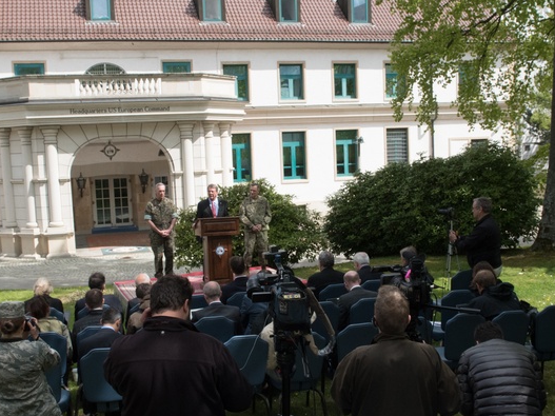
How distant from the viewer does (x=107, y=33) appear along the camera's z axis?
1161 inches

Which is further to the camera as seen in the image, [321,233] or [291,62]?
[291,62]

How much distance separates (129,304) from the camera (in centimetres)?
1000

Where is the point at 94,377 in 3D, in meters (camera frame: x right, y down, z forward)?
(-1.63, 1.51, 6.69)

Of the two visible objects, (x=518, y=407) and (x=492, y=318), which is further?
(x=492, y=318)

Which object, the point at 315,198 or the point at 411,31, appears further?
the point at 315,198

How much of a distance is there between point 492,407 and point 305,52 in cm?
2879

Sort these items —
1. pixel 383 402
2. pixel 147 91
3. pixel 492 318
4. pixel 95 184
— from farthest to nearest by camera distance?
1. pixel 95 184
2. pixel 147 91
3. pixel 492 318
4. pixel 383 402

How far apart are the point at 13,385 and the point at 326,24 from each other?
95.8 ft

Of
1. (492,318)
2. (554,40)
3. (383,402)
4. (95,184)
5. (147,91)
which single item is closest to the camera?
(383,402)

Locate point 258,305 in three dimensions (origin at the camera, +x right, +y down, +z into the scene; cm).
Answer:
(-21, 106, 818)

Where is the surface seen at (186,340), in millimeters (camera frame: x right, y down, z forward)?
(-452, 662, 3763)

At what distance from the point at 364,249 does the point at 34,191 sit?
10479 millimetres

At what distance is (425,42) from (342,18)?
626 inches

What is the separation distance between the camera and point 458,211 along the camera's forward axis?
18.5 m

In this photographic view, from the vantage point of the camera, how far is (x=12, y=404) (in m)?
5.16

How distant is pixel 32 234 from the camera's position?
923 inches

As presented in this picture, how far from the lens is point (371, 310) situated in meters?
8.15

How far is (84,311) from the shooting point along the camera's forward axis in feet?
29.1

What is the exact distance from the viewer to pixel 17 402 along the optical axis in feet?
16.9

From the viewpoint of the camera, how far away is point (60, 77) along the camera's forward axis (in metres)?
23.1

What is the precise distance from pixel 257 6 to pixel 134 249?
13.2m

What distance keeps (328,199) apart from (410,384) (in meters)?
17.6
